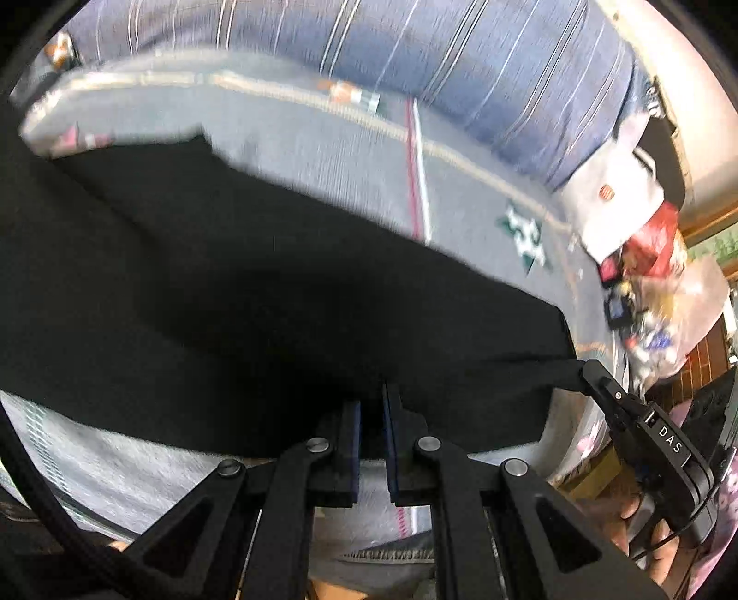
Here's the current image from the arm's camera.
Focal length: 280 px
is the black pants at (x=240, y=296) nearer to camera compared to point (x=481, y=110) yep
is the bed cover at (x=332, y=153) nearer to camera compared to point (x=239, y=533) nope
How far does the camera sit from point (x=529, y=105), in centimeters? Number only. 30.1
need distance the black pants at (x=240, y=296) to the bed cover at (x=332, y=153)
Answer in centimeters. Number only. 13.6
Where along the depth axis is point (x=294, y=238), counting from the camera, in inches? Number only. 5.7
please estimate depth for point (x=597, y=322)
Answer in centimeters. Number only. 33.4
